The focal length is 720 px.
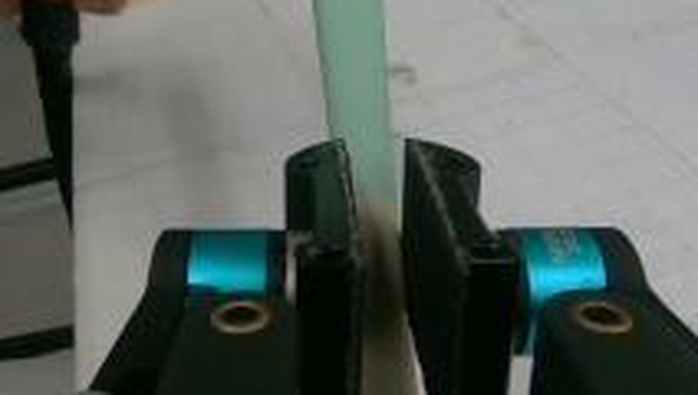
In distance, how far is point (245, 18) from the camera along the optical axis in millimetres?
446

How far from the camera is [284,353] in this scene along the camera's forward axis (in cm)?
6.2

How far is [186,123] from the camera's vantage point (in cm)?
35.7

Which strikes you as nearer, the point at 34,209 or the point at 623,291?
the point at 623,291

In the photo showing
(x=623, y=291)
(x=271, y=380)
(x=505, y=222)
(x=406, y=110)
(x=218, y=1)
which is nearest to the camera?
(x=271, y=380)

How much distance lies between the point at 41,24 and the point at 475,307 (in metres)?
0.284

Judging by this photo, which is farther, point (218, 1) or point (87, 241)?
point (218, 1)

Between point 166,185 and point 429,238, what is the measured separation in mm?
249

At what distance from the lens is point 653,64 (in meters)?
0.358

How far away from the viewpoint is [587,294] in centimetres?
7.3

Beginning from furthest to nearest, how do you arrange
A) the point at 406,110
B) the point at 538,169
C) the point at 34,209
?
the point at 34,209, the point at 406,110, the point at 538,169

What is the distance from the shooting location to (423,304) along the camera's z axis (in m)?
0.091

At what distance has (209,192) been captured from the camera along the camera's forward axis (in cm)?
31.2

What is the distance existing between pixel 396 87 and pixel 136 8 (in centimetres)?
21.5

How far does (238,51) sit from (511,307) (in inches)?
14.08

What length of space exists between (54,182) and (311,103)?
1.165 m

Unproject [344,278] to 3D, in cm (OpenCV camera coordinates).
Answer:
(-0.1, 0.8, 7.4)

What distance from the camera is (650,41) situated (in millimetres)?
377

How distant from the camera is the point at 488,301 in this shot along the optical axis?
75 mm

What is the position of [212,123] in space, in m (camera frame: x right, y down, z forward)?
(-0.069, -0.037, 0.355)

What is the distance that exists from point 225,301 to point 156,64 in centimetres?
36.5

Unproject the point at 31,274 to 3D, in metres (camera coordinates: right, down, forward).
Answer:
(-0.540, 0.131, 1.185)
